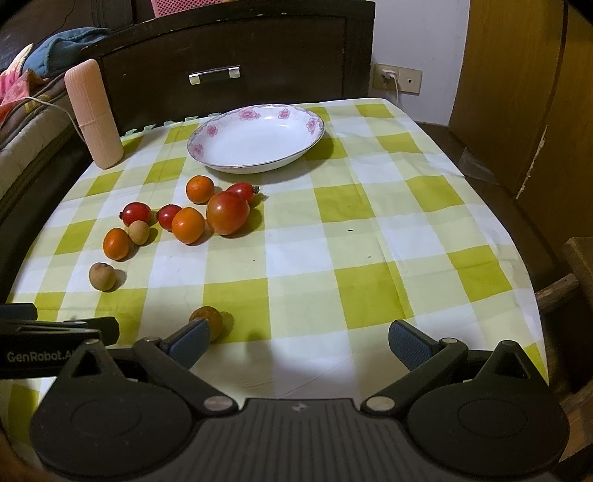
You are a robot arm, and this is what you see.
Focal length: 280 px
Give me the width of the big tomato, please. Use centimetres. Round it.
About 4 cm.
